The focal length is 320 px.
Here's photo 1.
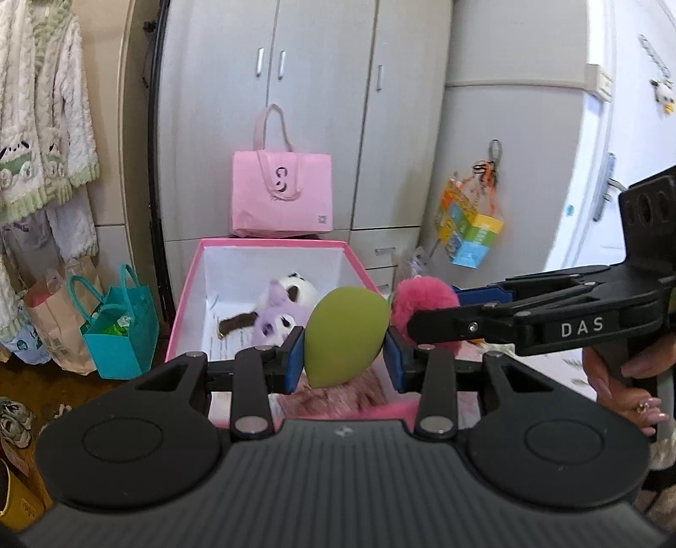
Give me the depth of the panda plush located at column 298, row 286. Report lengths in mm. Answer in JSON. {"value_mm": 394}
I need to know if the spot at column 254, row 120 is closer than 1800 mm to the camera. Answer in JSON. {"value": true}
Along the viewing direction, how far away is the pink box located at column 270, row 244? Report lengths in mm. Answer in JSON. {"value_mm": 423}
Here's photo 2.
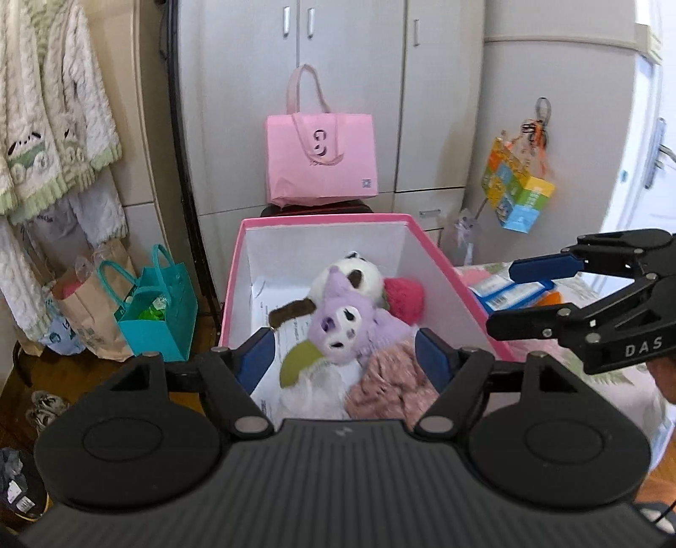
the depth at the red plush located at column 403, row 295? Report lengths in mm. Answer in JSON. {"value_mm": 350}
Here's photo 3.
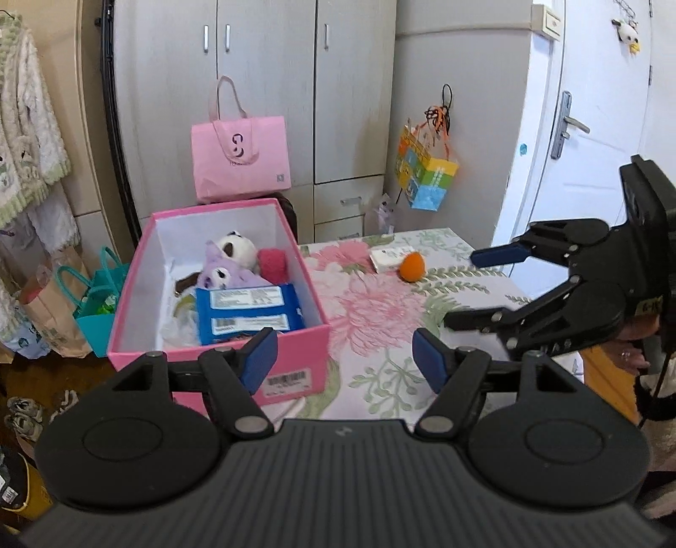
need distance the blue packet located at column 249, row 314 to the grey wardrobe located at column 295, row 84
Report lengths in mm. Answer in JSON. {"value_mm": 937}
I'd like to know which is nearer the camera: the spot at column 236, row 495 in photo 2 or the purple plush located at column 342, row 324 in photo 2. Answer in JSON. {"value": "spot at column 236, row 495 in photo 2"}
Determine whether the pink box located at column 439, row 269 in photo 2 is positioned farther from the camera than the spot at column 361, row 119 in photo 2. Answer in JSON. {"value": false}
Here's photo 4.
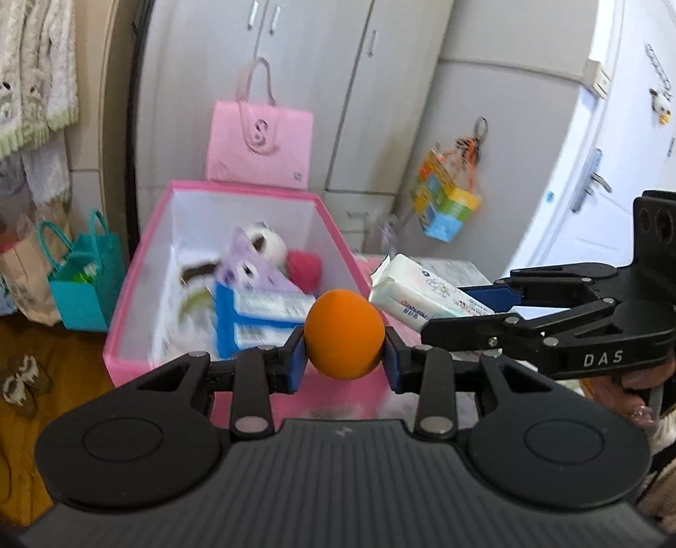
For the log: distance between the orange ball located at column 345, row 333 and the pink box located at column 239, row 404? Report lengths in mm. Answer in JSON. {"value_mm": 60}
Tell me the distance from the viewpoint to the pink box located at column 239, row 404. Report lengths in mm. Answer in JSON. {"value_mm": 68}
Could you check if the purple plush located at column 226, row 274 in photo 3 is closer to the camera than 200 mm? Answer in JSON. {"value": false}
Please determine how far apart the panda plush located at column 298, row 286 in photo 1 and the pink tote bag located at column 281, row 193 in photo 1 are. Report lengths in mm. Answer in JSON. {"value_mm": 610}
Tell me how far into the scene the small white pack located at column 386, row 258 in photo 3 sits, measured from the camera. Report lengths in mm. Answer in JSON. {"value_mm": 526}
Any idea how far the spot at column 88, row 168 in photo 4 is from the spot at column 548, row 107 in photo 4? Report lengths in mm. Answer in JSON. {"value_mm": 1512}
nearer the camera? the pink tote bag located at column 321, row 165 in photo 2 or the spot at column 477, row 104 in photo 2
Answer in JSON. {"value": "pink tote bag located at column 321, row 165 in photo 2"}
